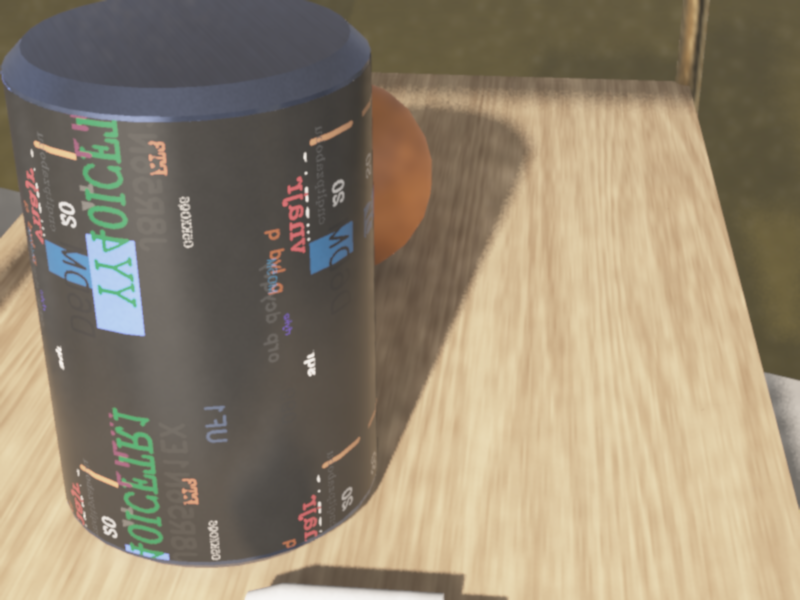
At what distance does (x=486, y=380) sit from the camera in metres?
0.361

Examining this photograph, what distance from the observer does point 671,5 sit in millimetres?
4088

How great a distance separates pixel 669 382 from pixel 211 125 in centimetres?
16.8

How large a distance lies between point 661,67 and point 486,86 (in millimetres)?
3110

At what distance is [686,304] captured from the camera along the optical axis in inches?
15.70

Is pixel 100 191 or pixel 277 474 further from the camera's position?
pixel 277 474

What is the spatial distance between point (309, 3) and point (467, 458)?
0.116 meters

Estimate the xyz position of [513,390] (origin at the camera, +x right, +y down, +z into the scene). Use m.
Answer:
(0.030, 0.024, 0.357)

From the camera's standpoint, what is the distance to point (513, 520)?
12.10 inches

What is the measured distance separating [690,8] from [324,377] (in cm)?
34.0

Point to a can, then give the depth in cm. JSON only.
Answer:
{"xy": [202, 269], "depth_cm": 25.4}

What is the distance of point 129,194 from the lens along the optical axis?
0.811 feet

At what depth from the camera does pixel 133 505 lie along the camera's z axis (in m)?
0.283

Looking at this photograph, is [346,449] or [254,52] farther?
[346,449]

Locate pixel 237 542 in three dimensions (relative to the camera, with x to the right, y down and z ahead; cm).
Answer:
(-3.5, 5.2, 28.5)

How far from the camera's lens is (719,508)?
1.020 feet

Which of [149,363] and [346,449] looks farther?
[346,449]

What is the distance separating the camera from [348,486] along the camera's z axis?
0.978ft
